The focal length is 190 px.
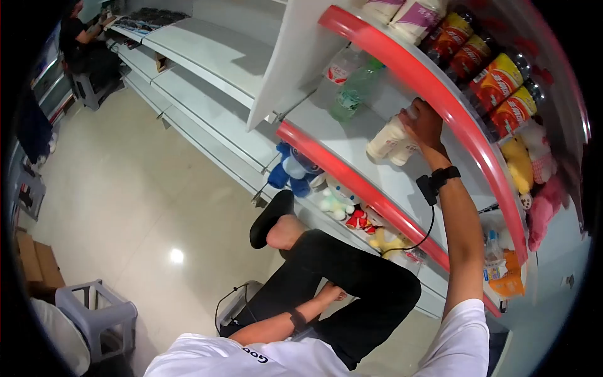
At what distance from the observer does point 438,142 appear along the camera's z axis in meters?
0.342

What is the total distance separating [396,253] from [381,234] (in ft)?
0.459

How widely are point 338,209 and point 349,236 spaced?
0.144m

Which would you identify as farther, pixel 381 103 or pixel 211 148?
pixel 211 148

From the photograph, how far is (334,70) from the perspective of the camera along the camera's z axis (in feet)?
1.367

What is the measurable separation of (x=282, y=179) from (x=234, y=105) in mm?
425

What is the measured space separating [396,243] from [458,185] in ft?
1.414

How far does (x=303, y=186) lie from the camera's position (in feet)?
2.430

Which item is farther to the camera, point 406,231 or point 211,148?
point 211,148

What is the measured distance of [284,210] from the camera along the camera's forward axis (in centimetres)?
63.3

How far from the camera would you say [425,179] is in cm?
36.2

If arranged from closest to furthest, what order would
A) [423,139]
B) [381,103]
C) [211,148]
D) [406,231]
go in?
[423,139] < [406,231] < [381,103] < [211,148]

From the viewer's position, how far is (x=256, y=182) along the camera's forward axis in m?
0.992

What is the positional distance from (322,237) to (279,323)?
0.987 ft

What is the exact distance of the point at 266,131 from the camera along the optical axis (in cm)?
76.9

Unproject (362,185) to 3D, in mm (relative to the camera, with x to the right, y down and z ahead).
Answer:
(159, -6, 493)

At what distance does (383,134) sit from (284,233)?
0.376 meters

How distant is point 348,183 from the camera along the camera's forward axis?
1.650 feet

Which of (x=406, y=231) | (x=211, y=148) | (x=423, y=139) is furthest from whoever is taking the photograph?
(x=211, y=148)

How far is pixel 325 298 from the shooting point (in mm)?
459

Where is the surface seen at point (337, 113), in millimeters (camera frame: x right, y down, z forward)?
(103, -219, 531)

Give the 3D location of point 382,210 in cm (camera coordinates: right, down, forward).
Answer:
(22.9, 6.2, 51.0)
